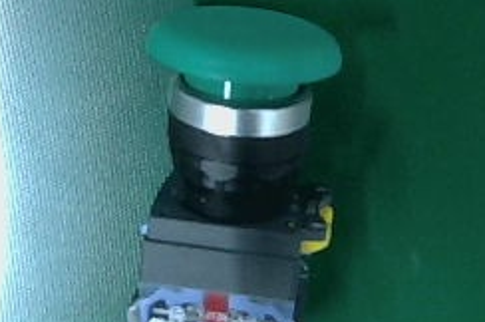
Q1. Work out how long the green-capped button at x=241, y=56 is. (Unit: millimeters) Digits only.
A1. 37

